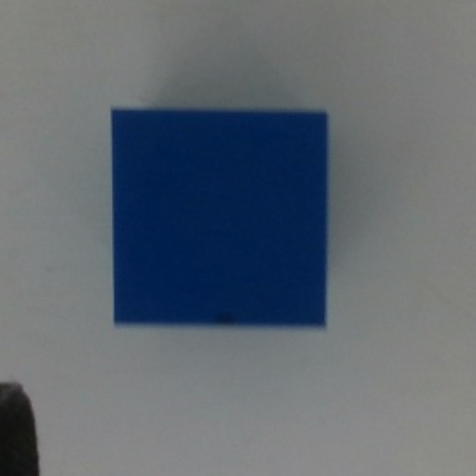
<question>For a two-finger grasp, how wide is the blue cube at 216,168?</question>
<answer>About 5.0 centimetres.</answer>
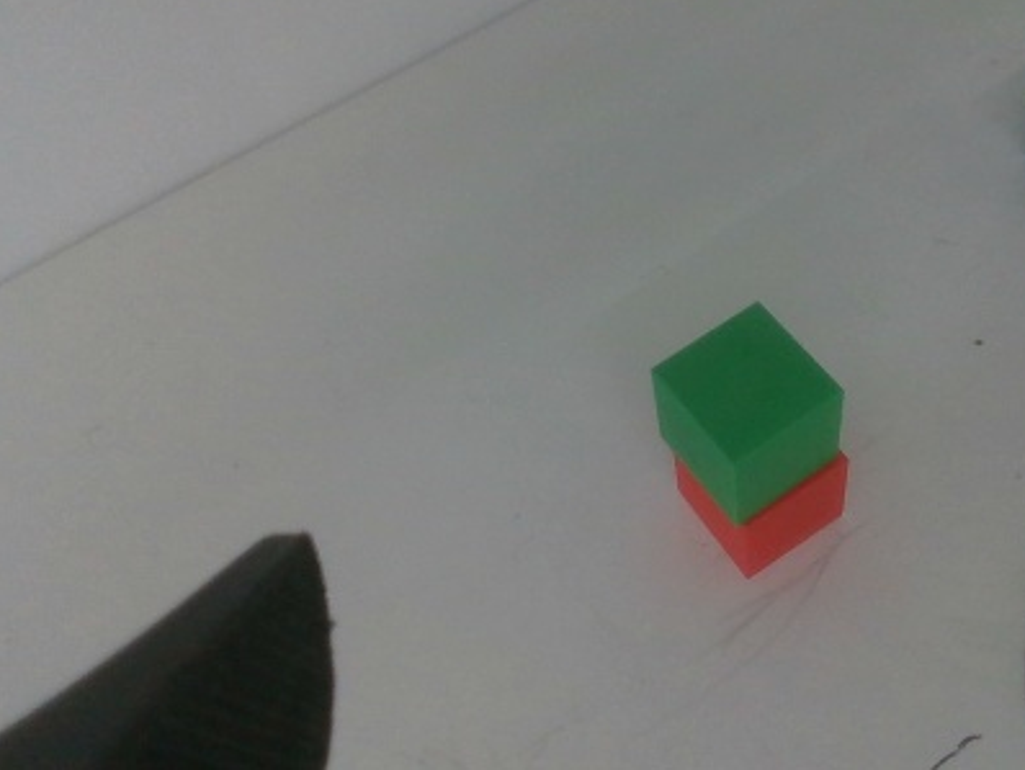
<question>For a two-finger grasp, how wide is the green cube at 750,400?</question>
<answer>About 6.1 centimetres.</answer>
